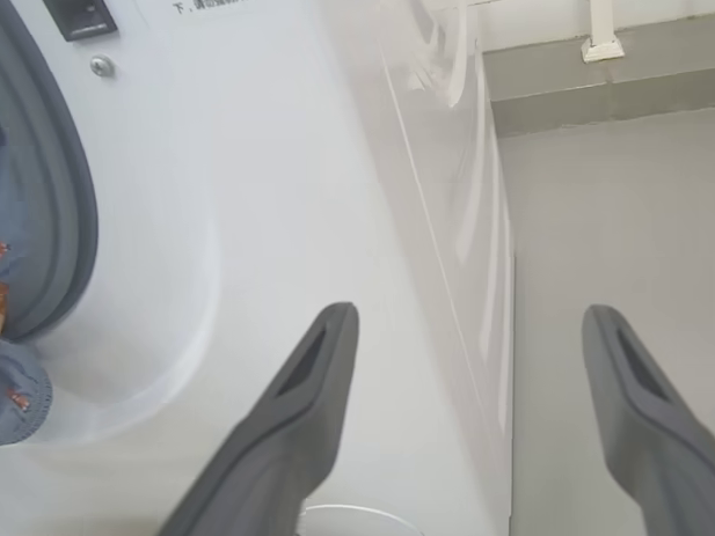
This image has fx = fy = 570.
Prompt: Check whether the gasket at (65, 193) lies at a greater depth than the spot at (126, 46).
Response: yes

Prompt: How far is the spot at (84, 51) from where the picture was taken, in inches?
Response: 8.9

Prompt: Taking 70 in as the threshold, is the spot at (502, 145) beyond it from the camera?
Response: no

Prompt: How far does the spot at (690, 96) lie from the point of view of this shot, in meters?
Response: 0.872

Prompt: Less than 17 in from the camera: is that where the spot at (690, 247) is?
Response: no

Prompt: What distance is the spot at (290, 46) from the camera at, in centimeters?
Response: 18.4

